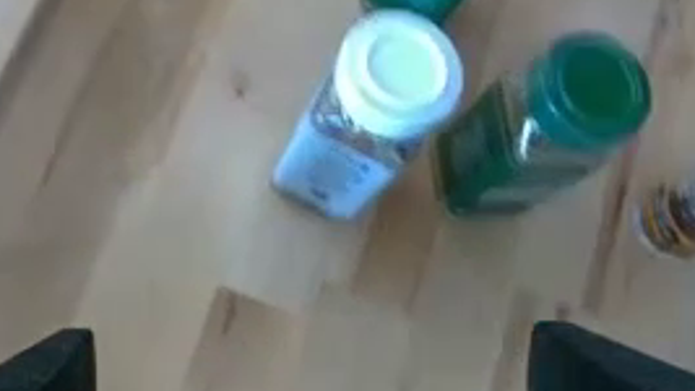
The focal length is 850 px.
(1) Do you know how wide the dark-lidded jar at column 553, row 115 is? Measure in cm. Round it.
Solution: About 5 cm
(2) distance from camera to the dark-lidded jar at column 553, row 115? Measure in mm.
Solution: About 310 mm
